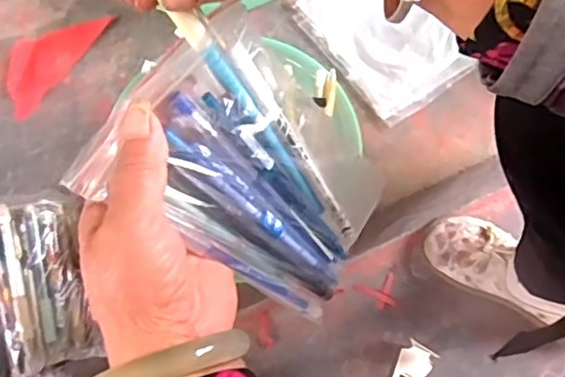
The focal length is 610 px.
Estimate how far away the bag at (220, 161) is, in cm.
32.4
